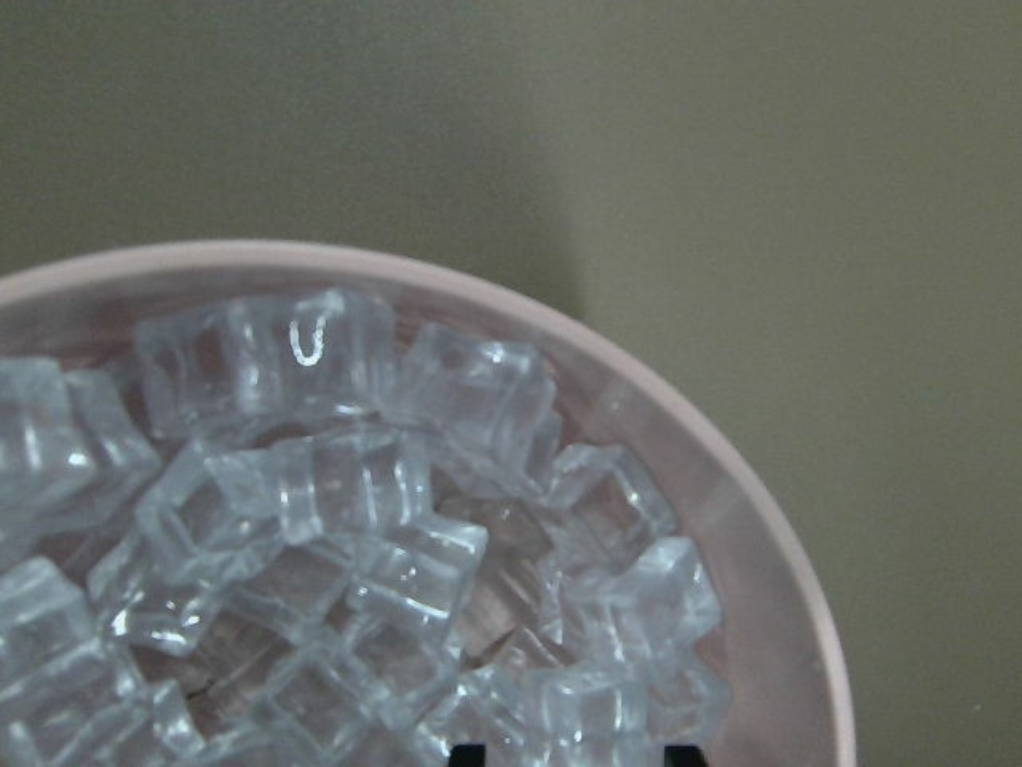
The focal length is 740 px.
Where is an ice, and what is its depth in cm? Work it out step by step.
Pixel: (48, 464)
Endpoints: (47, 360), (47, 507)
Size in pixels = 507 - 360 = 147 px
True size ≈ 2.8 cm
Distance = focal length · true size / size in pixels = 740 · 2.8 / 147 = 14.1 cm
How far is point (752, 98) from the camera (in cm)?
21.3
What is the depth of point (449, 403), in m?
0.155
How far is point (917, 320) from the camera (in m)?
0.232
